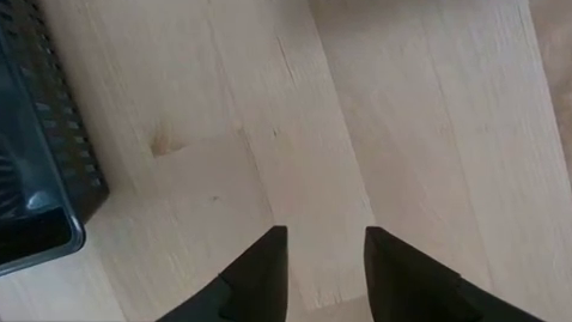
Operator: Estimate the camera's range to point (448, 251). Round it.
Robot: 18 cm
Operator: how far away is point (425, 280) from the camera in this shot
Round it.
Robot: 7 cm
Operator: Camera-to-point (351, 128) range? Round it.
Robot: 18 cm
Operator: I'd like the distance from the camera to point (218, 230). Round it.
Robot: 19 cm
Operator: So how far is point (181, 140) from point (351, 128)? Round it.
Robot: 8 cm
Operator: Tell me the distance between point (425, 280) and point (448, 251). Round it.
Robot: 12 cm
